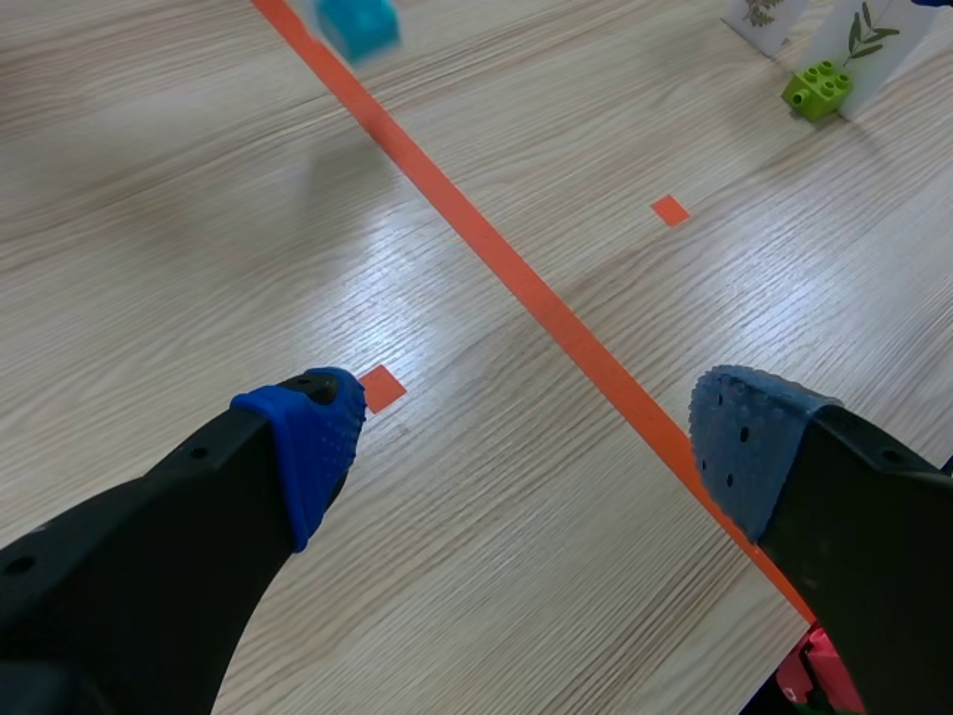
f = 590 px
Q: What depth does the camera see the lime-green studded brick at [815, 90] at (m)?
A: 0.400 m
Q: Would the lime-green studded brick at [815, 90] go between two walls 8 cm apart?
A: yes
